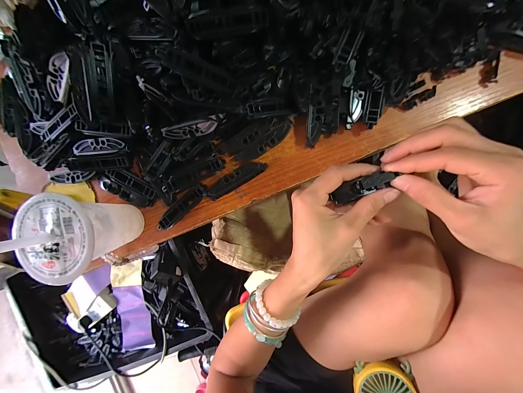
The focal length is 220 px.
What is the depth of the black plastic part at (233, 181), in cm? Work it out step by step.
Opposite edges: (208, 197), (265, 163)
True size: about 8.3 cm
Size in the image = sqrt((265 - 208)^2 + (197 - 163)^2) = 66 px
Distance = focal length * true size / size in the image = 220 * 8.3 / 66 = 27.7 cm
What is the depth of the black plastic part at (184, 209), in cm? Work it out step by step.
Opposite edges: (157, 228), (205, 185)
True size: about 8.3 cm
Size in the image = sqrt((205 - 157)^2 + (228 - 185)^2) = 64 px
Distance = focal length * true size / size in the image = 220 * 8.3 / 64 = 28.5 cm
